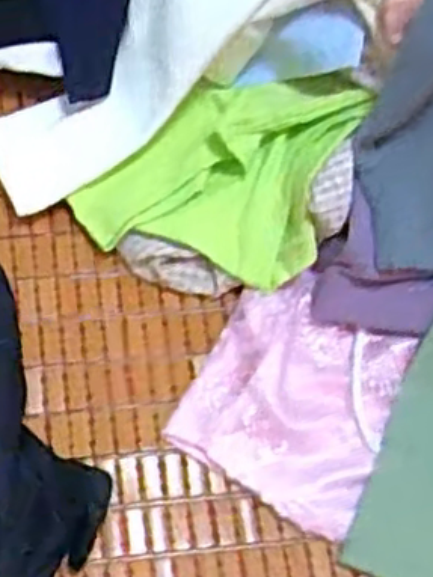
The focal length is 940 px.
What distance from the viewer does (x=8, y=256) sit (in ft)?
2.069

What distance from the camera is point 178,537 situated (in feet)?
1.875

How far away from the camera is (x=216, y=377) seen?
0.602 metres

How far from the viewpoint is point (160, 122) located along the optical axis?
64.6cm

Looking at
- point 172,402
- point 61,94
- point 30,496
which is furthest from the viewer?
point 61,94

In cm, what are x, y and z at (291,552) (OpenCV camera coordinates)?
(4.7, 16.3, 57.5)

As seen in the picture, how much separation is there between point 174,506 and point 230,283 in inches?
6.12

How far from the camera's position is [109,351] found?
616 mm

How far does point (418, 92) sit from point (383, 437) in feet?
0.705

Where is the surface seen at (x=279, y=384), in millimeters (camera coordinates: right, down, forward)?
(39, 61, 591)

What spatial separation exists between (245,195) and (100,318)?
127mm

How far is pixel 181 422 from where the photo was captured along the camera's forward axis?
59.0 centimetres

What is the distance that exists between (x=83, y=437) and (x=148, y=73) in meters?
0.249

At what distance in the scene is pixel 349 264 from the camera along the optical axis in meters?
0.622

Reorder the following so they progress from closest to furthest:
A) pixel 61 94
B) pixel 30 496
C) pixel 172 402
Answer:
pixel 30 496 < pixel 172 402 < pixel 61 94

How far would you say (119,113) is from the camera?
65.1 centimetres

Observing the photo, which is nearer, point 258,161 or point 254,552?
point 254,552

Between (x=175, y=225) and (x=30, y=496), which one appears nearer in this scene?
(x=30, y=496)

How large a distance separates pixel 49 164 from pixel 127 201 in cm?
6.0

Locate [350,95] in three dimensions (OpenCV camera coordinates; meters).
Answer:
(0.085, -0.124, 0.636)

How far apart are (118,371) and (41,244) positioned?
0.105m

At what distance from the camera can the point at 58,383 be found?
0.599 m
